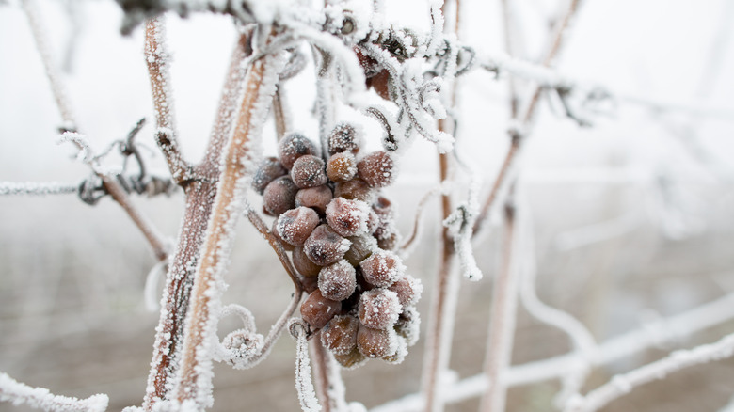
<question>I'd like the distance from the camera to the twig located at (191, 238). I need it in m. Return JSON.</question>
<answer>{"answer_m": 0.143}</answer>
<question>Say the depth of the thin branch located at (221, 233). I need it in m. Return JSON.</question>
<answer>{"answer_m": 0.127}</answer>
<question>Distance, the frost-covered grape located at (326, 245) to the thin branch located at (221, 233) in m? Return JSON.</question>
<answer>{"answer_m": 0.031}</answer>
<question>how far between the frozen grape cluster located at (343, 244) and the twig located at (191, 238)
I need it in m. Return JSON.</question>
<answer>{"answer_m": 0.045}</answer>
